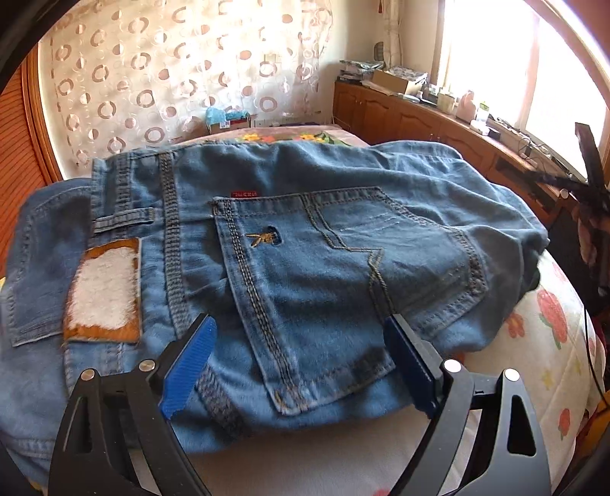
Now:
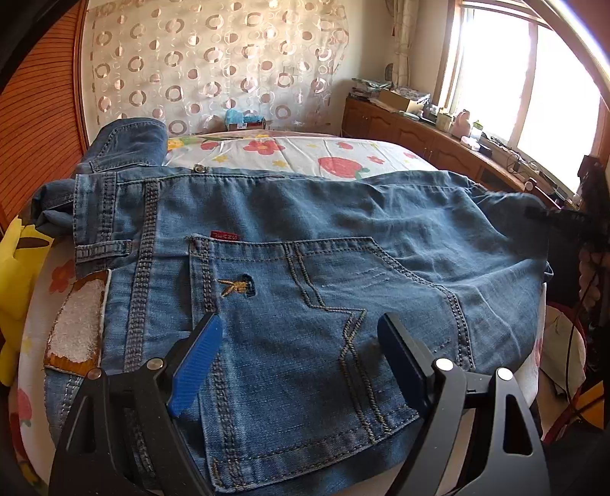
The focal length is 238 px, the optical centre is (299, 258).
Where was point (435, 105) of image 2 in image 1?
[434, 84]
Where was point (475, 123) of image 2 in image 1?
[482, 104]
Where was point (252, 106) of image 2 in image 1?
[233, 101]
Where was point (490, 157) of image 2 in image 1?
[500, 141]
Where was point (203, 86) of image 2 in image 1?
[177, 85]
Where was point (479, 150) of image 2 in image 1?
[489, 134]
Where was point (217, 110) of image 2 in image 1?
[195, 110]
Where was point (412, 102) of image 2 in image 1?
[410, 83]
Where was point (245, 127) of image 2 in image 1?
[228, 125]
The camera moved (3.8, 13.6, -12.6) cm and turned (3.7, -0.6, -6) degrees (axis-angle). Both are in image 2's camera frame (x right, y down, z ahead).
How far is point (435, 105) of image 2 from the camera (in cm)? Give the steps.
Match in image 1: (434, 84)
Lens distortion: too large to triangulate
Estimated depth ≈ 132.7 cm
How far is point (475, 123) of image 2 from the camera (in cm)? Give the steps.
Match in image 1: (482, 104)
Lens distortion: too large to triangulate
Estimated depth ≈ 103.6 cm
